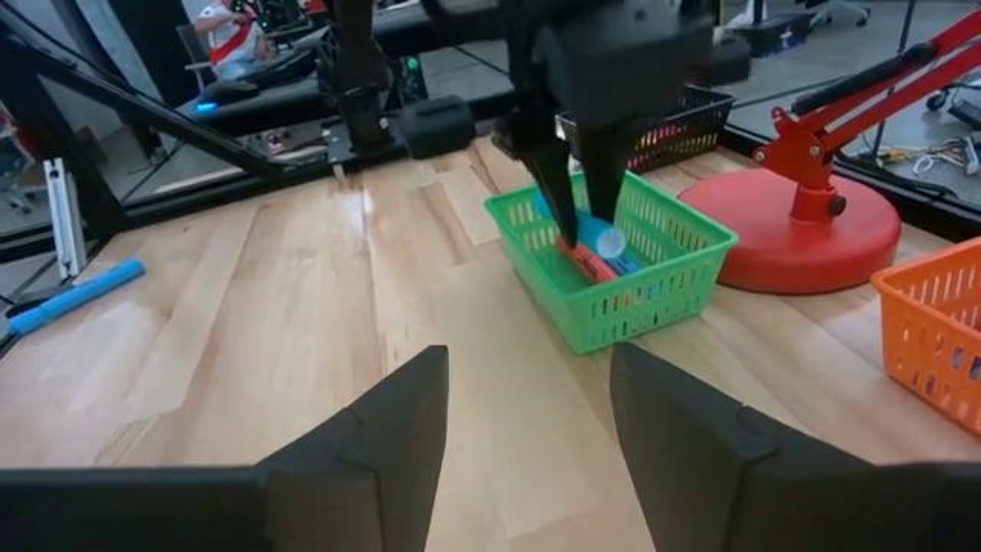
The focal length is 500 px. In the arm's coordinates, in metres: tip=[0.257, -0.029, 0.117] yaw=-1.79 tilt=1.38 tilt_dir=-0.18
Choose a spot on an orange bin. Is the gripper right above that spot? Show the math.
Orange bin: at (928, 289)
Going straight down, the gripper lands: below the image
Gap right in the image ≈ 0.196 m
Gap up in the image ≈ 0.124 m
Image right, in the arm's axes = (cos(yaw), sin(yaw)) = (cos(-1.79), sin(-1.79)) = (-0.217, -0.976)
Image up, in the arm's axes = (-sin(yaw), cos(yaw)) = (0.976, -0.217)
Move = gap right × image right + gap up × image up = 0.196 × (-0.217, -0.976) + 0.124 × (0.976, -0.217) = (0.078, -0.218) m
New position = tip + move = (0.257, -0.029) + (0.078, -0.218) = (0.335, -0.247) m
Distance to move = √(0.078² + (-0.218)²) = 0.232 m
Lined up (within 0.02 m)? 0.232 ≥ 0.02, so no
